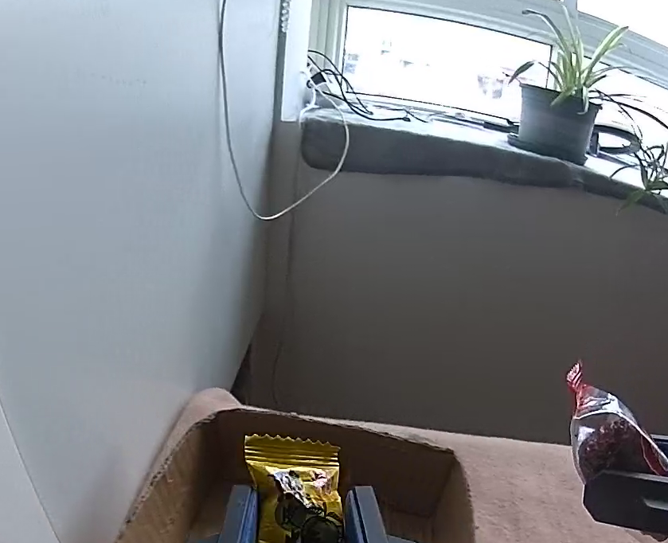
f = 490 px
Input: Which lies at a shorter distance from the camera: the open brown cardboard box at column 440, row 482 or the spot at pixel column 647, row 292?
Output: The open brown cardboard box at column 440, row 482
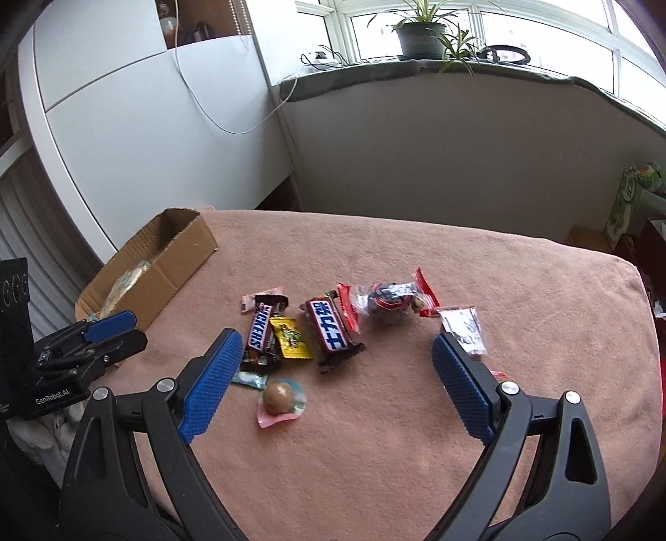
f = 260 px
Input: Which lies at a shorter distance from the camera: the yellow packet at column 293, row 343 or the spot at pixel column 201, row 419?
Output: The spot at pixel column 201, row 419
